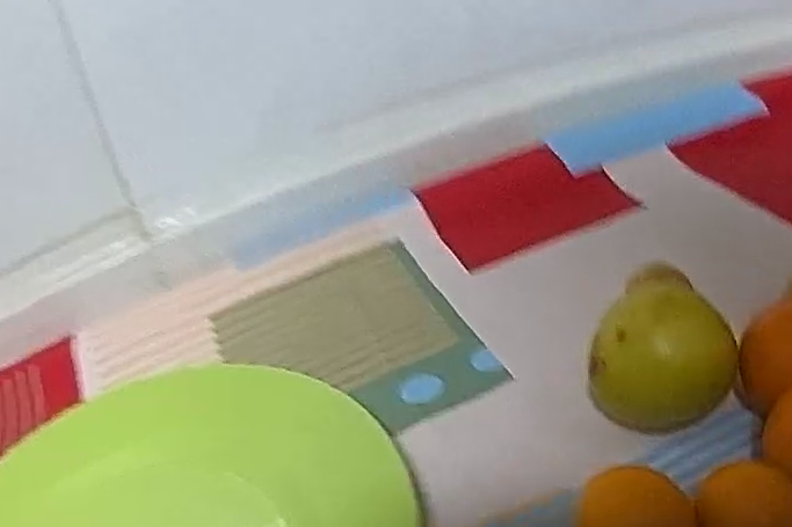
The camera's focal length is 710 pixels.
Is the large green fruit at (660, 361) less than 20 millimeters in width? no
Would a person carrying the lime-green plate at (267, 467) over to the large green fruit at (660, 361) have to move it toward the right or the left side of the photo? right
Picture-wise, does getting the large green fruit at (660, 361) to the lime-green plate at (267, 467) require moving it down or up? down
